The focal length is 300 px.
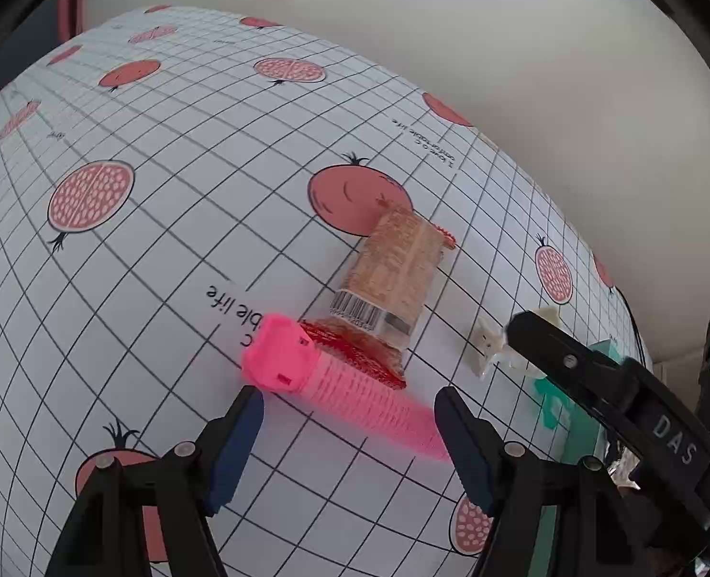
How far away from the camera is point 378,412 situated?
10.9 centimetres

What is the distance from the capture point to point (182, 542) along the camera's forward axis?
3.4 cm

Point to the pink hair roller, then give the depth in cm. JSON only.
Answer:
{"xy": [349, 393], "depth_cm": 10.7}

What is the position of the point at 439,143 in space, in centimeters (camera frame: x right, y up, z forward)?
(7.9, 13.7, 24.4)

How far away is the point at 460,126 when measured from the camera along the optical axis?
0.28 metres

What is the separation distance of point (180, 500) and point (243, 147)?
0.19 m

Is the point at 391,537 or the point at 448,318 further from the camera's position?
the point at 448,318

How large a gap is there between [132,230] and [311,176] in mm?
112

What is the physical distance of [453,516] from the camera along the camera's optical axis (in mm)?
121

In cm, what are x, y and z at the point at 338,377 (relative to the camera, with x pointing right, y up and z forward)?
(-0.6, -3.3, 10.7)

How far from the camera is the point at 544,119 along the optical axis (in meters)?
0.28

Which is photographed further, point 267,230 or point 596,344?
point 596,344

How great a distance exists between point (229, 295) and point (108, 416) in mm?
85

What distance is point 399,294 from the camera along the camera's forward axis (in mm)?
131

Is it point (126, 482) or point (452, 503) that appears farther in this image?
point (452, 503)

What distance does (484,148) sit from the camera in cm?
27.4

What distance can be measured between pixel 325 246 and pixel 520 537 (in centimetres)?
15.1

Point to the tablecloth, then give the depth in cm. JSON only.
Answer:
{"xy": [157, 273], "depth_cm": 12.2}

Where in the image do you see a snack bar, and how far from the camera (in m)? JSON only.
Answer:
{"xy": [392, 278], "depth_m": 0.134}

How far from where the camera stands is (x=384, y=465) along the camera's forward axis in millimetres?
123
